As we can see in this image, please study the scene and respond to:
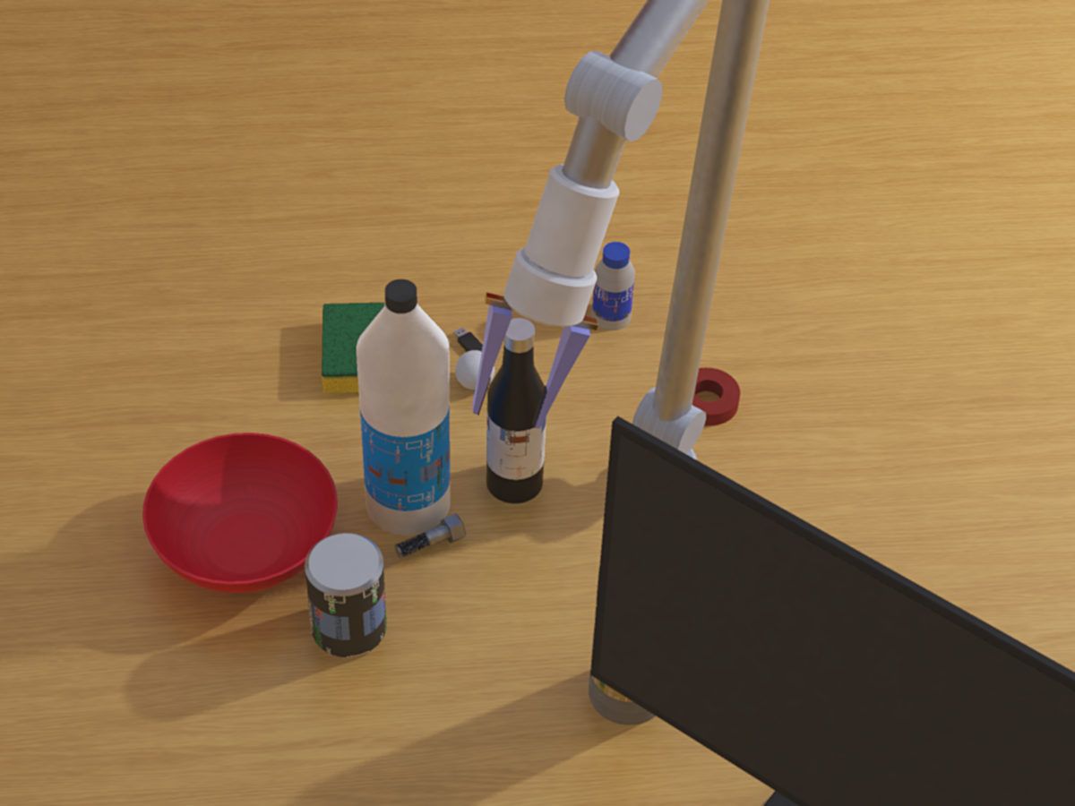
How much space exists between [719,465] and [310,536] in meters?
0.441

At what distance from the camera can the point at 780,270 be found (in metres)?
2.276

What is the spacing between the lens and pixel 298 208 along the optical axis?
91.47 inches

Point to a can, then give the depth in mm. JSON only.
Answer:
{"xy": [346, 595], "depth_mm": 1819}

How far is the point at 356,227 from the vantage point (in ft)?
7.558

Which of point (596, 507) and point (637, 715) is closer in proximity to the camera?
point (637, 715)

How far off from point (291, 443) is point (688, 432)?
0.405 meters

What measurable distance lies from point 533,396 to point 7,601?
559 millimetres

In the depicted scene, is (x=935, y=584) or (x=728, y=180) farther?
(x=935, y=584)

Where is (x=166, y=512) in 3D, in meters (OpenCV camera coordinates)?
(-0.375, 0.111, 1.971)

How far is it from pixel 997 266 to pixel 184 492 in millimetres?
981

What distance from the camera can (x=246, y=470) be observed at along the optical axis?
2018mm

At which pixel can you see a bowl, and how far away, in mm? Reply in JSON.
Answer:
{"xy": [239, 511], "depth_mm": 2010}

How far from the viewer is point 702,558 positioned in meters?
1.527

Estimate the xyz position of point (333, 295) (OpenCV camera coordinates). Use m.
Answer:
(-0.233, -0.123, 2.228)

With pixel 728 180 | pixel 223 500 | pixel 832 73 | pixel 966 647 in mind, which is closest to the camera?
pixel 966 647

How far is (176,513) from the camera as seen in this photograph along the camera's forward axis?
1982mm

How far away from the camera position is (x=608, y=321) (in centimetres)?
219.2

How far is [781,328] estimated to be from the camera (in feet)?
7.261
